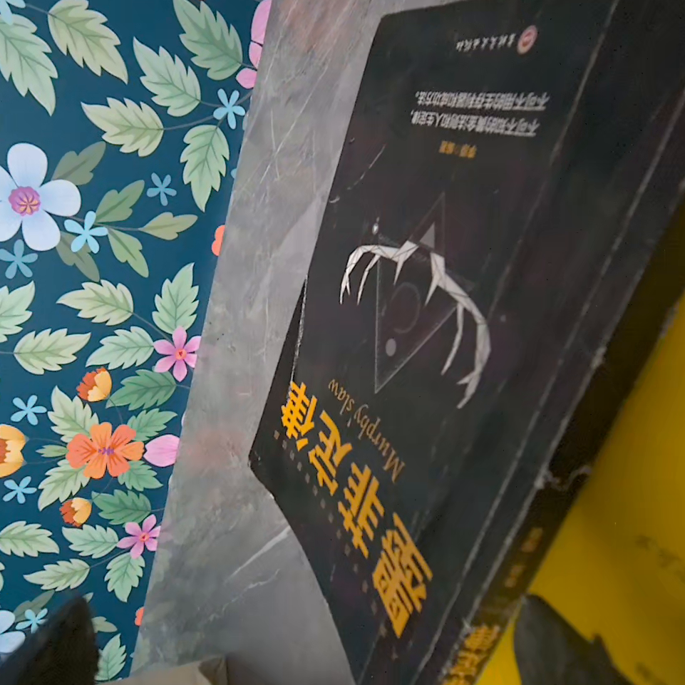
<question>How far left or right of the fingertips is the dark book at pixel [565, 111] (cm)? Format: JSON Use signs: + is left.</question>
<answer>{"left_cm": -6.4}</answer>
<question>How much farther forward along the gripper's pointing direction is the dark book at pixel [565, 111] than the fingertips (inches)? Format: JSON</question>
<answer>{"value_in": 2.5}</answer>
